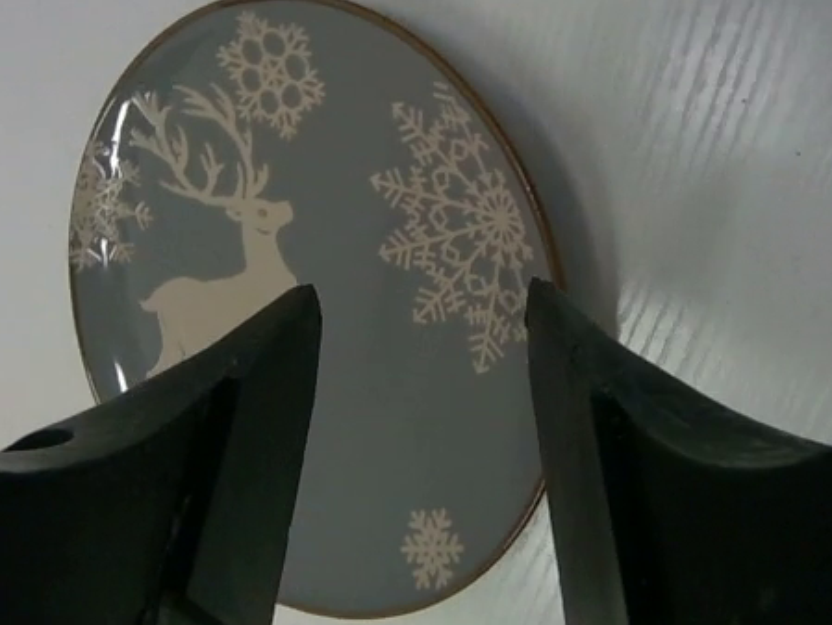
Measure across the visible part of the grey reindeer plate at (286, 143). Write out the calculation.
Physical size ≈ 20.7 cm
Opposite edges: (128, 70), (528, 514)
Apparent size = sqrt((528 - 128)^2 + (514 - 70)^2) = 598 px
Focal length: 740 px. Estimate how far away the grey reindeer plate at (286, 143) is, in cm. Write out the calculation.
Depth = focal length * physical size / apparent size = 740 * 20.7 / 598 = 25.6 cm
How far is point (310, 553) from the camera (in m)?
0.264
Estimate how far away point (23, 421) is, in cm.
36.1
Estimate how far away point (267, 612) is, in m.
0.106
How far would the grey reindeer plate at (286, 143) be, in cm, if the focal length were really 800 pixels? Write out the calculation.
Depth = focal length * physical size / apparent size = 800 * 20.7 / 598 = 27.7 cm
